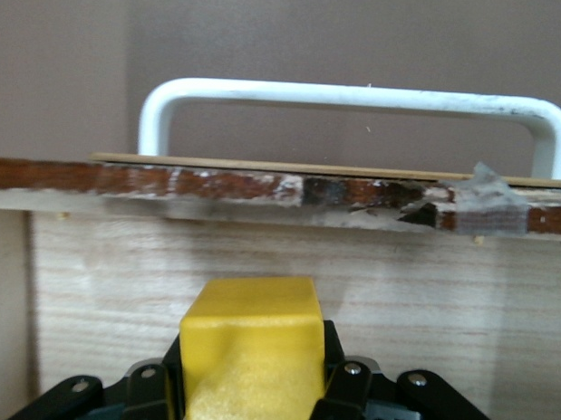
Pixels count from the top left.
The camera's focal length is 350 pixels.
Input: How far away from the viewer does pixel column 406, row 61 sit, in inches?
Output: Its depth is about 10.2 inches.
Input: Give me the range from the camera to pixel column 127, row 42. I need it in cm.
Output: It's about 26.0 centimetres away.
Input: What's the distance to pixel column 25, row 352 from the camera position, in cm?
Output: I'd estimate 17.4 centimetres.
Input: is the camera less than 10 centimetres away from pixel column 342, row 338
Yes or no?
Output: no
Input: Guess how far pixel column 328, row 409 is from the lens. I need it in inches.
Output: Looks like 3.5 inches.
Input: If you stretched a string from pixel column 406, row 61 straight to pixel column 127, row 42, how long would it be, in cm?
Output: That's roughly 20.9 centimetres.
